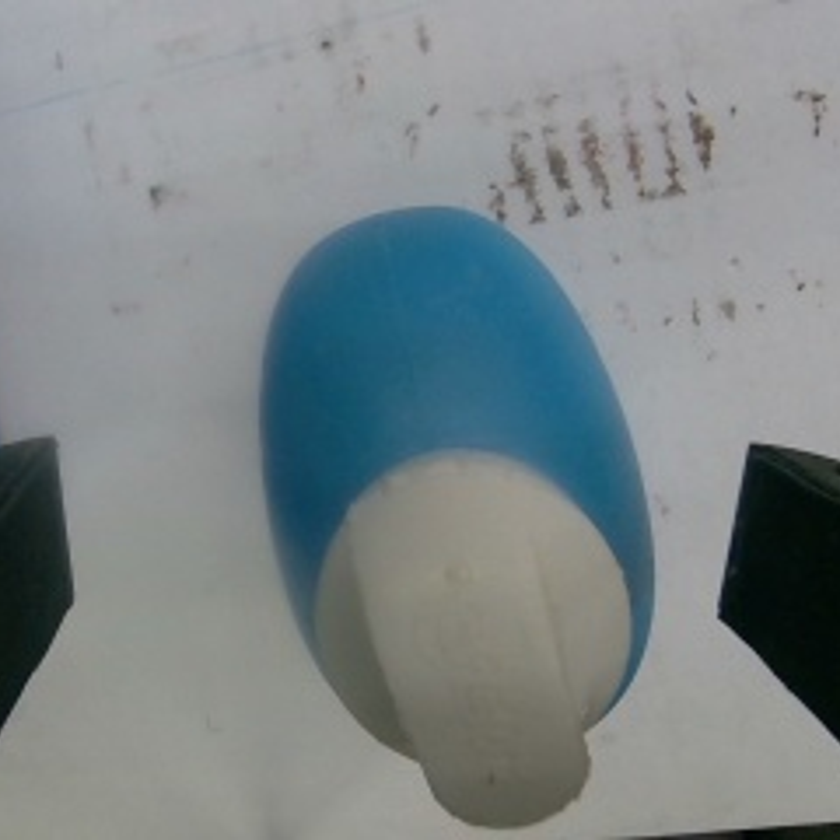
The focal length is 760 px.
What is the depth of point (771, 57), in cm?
23.5
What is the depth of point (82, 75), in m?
0.264
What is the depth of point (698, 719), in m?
0.265
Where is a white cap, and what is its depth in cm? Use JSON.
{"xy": [470, 610], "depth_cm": 7.2}
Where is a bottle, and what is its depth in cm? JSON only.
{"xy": [456, 491], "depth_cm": 8.3}
